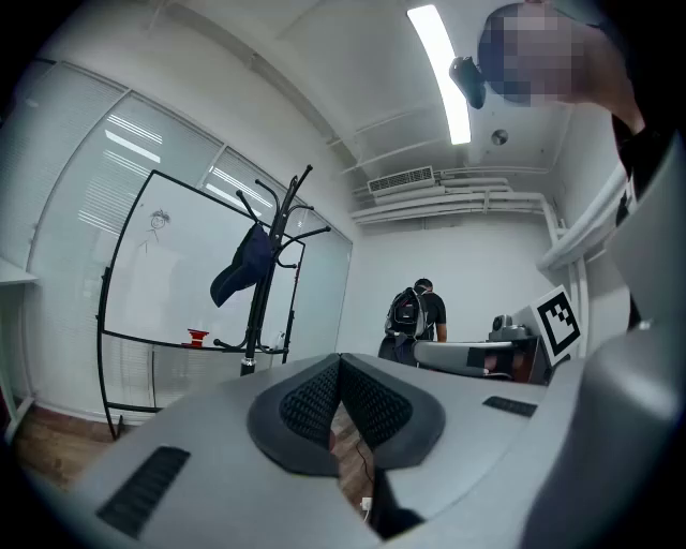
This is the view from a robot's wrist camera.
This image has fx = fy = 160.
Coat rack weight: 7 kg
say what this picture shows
A fisheye view over a gripper's jaws of an office-like room with a whiteboard, a coat rack and two people.
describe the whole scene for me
A wide fisheye view looks past grey gripper jaws with dark textured pads into a white-walled room. On the left, a dark cap hangs on a black coat rack in front of a whiteboard and glass panels with blinds. Someone wearing a backpack stands near the back wall, and another person with a blurred face is close by at the upper right.
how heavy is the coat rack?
7 kg
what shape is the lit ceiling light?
Long, narrow strip
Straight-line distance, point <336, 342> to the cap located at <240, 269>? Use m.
roughly 2.20 m
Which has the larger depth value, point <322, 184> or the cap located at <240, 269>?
point <322, 184>
